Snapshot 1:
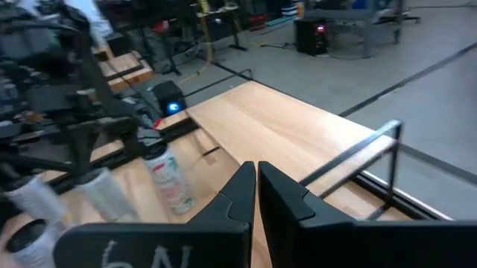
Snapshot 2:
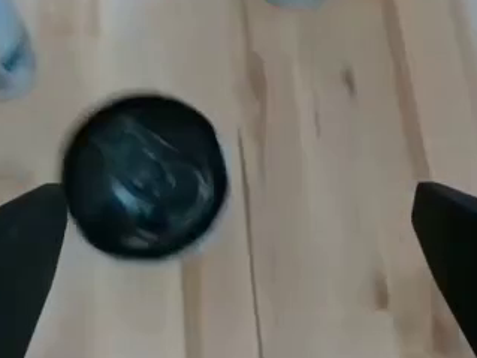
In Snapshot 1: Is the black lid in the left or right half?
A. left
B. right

A

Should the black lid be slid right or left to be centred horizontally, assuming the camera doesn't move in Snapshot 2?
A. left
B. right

B

